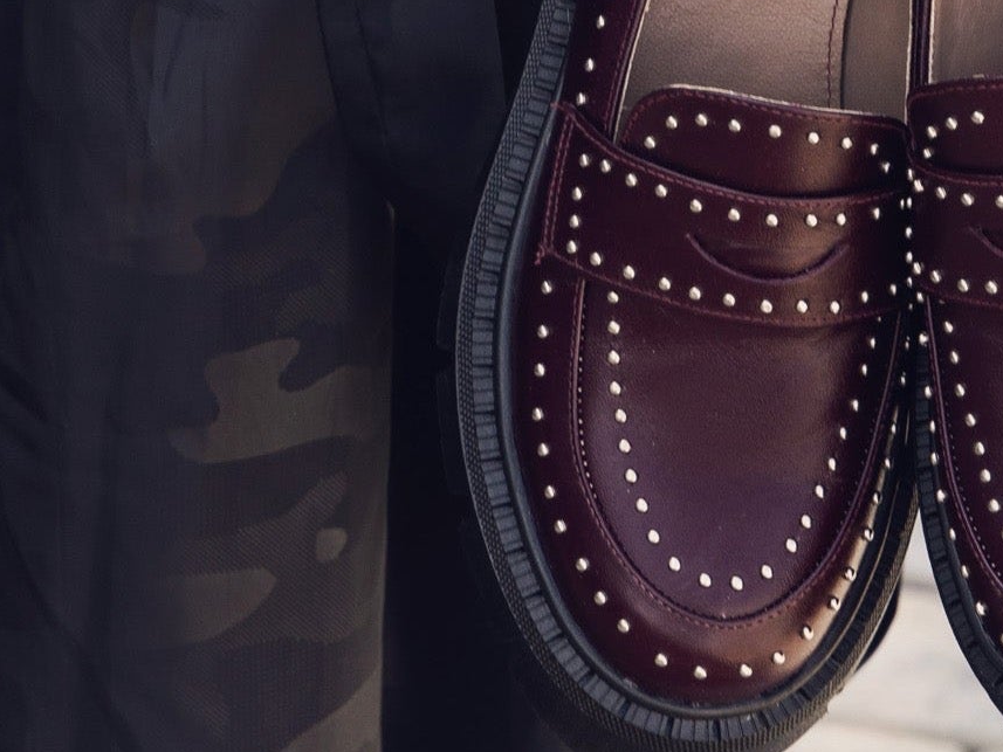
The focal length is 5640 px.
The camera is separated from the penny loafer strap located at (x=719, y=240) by 1.2 m.
